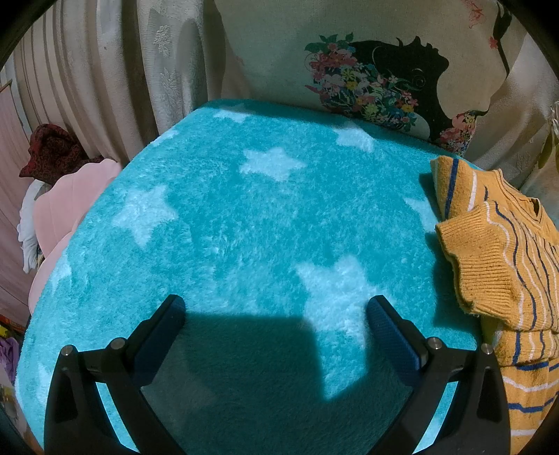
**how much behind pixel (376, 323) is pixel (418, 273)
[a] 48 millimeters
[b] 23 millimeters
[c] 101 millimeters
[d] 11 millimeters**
[b]

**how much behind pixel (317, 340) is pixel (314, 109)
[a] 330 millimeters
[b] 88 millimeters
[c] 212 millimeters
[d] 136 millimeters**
[d]

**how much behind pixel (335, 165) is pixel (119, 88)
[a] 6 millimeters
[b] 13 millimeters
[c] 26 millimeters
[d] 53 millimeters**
[d]

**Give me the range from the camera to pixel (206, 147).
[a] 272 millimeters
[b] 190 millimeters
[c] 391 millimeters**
[b]

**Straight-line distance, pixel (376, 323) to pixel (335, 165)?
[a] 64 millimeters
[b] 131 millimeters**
[b]

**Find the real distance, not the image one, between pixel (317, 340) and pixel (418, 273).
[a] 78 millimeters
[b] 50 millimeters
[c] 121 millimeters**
[a]

